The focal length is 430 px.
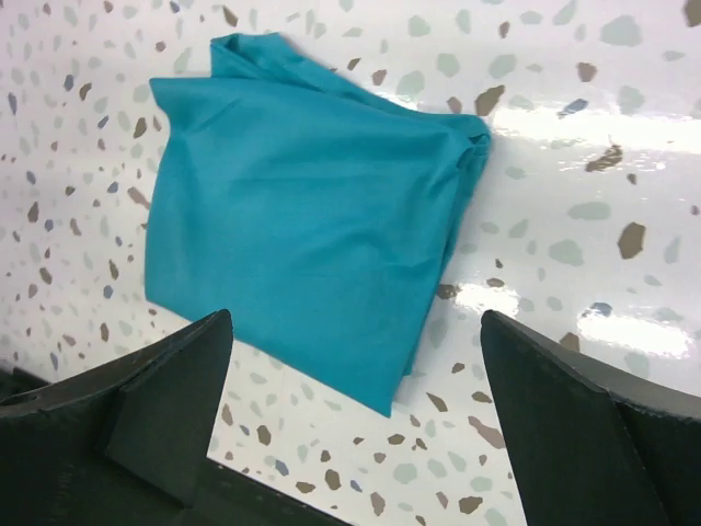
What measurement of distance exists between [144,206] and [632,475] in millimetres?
400

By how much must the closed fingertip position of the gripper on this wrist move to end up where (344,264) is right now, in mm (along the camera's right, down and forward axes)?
(-8, -21, 138)

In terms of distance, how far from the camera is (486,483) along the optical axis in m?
0.299

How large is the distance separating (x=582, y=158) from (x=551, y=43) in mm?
65

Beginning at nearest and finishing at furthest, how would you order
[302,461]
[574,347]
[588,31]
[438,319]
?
[588,31], [574,347], [438,319], [302,461]

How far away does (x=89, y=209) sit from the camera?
40.9 centimetres

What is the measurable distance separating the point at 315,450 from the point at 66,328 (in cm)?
31.2

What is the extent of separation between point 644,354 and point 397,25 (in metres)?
0.246

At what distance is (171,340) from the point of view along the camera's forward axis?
0.112m

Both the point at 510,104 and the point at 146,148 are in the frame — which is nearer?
the point at 510,104

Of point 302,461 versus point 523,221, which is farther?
point 302,461

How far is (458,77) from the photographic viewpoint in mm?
257

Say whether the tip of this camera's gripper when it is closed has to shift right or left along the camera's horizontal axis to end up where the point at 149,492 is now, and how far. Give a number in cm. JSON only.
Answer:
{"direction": "left", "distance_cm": 4.3}

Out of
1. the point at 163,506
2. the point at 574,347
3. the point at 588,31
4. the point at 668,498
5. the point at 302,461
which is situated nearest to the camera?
the point at 668,498

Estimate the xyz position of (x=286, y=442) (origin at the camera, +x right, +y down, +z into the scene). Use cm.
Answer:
(-6.2, 14.7, 36.5)

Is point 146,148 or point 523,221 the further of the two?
point 146,148

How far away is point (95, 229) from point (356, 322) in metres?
0.288

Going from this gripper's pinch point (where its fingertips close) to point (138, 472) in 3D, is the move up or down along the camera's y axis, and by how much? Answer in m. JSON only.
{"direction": "down", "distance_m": 0.023}

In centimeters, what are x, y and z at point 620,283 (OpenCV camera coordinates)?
(14.9, 0.8, 24.4)

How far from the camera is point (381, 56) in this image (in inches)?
10.74

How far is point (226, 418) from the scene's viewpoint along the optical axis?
0.388 metres

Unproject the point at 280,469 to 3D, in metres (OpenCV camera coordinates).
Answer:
(-0.068, 0.174, 0.373)

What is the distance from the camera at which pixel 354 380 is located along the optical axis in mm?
294

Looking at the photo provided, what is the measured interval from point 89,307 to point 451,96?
0.403 meters

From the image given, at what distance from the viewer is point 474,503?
30.6 centimetres

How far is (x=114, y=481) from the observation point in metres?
0.078

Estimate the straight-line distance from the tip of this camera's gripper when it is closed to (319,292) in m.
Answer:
0.147
